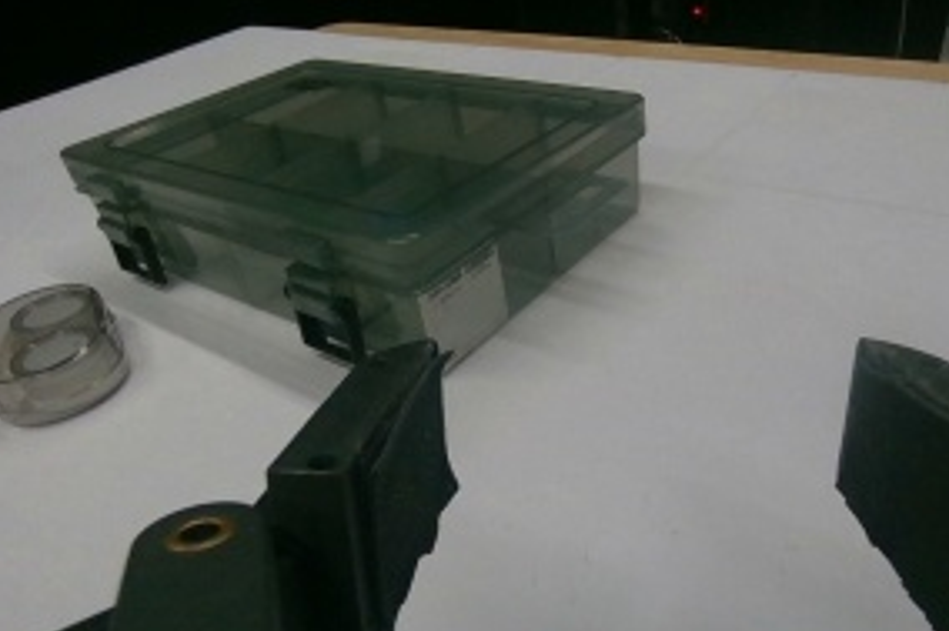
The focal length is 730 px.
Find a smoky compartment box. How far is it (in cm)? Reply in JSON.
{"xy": [496, 165], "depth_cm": 23.3}
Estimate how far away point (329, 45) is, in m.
0.573
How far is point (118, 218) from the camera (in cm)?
27.3
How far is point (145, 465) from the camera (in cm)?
21.0
